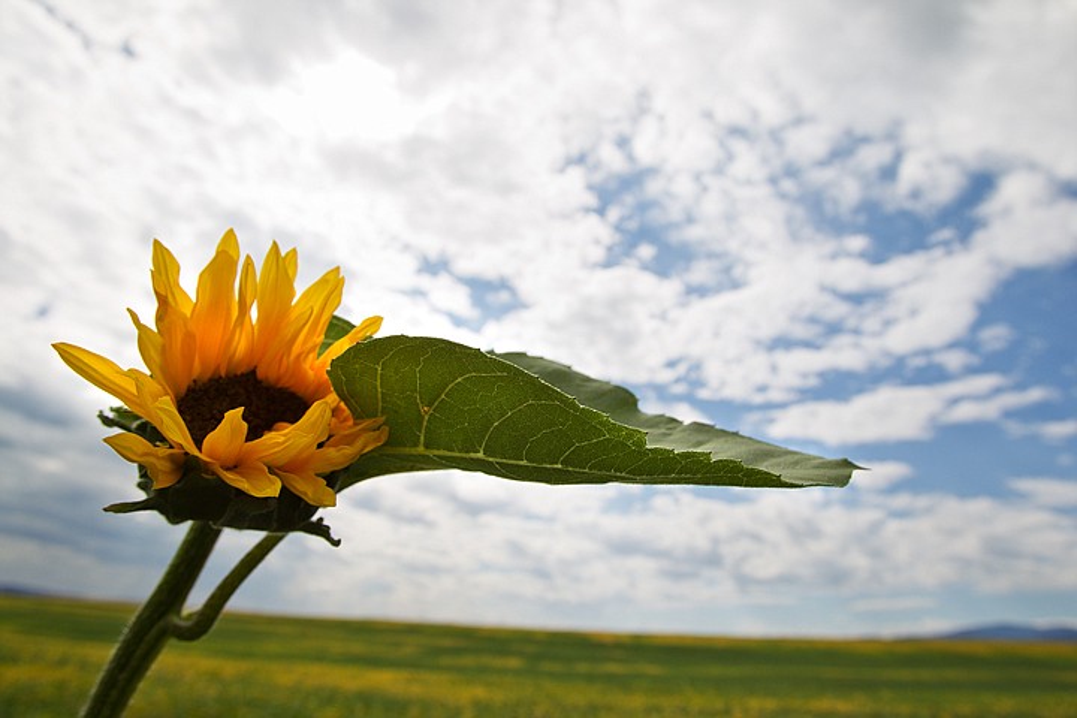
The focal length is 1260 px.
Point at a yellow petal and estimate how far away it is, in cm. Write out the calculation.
Pixel: (214, 311)
Edges: (207, 377), (225, 235)
Size in pixels = sqrt((225 - 207)^2 + (377 - 235)^2) = 143 px
True size ≈ 4.6 cm
Depth = focal length * true size / size in pixels = 1260 * 4.6 / 143 = 40.5 cm
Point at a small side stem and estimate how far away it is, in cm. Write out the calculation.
Pixel: (223, 591)
Edges: (180, 639), (277, 534)
Size in pixels = sqrt((277 - 180)^2 + (639 - 534)^2) = 143 px
True size ≈ 4.4 cm
Depth = focal length * true size / size in pixels = 1260 * 4.4 / 143 = 38.8 cm
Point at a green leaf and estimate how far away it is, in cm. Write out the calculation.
Pixel: (540, 422)
Edges: (334, 386), (845, 480)
Size in pixels = sqrt((845 - 334)^2 + (480 - 386)^2) = 520 px
True size ≈ 14.6 cm
Depth = focal length * true size / size in pixels = 1260 * 14.6 / 520 = 35.4 cm
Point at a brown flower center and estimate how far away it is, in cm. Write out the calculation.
Pixel: (238, 395)
Edges: (177, 406), (308, 404)
Size in pixels = sqrt((308 - 177)^2 + (406 - 404)^2) = 131 px
True size ≈ 4.3 cm
Depth = focal length * true size / size in pixels = 1260 * 4.3 / 131 = 41.4 cm
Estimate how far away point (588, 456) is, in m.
0.351
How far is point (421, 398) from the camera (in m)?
0.361
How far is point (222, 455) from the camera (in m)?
0.370
